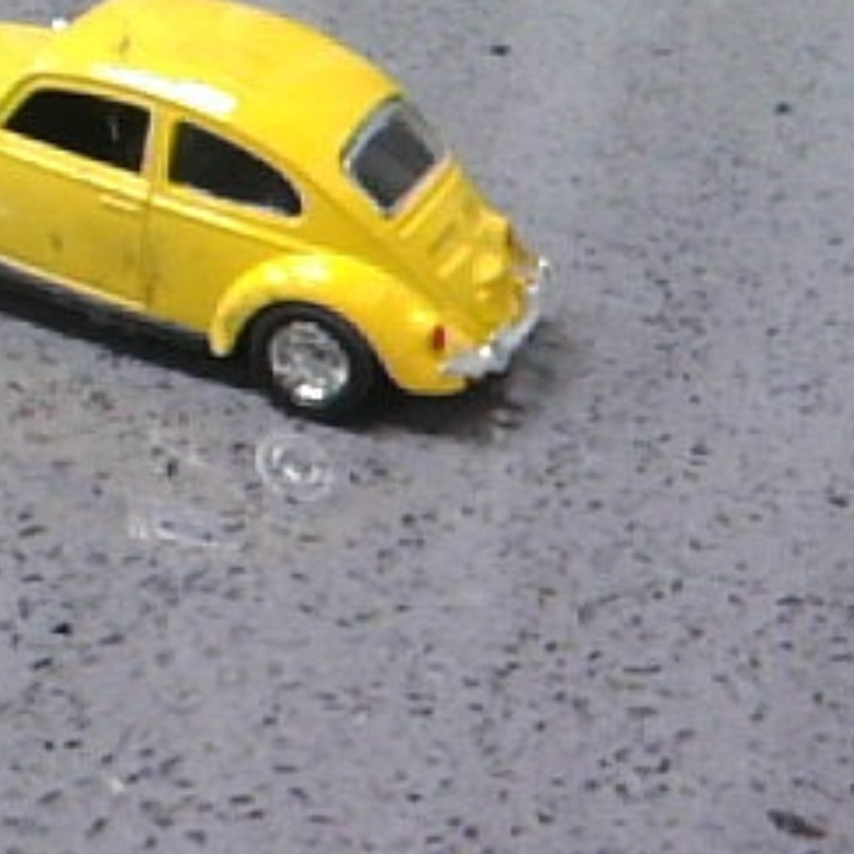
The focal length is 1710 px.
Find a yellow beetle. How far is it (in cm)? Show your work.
Location: (183, 162)
Endpoints: (129, 312), (233, 0)
Apparent size = sqrt((233 - 129)^2 + (312 - 0)^2) = 329 px
Real size: about 4.6 cm
Depth = focal length * real size / apparent size = 1710 * 4.6 / 329 = 23.9 cm
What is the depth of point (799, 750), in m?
0.20
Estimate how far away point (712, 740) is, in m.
0.20
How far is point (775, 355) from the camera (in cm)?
27.5
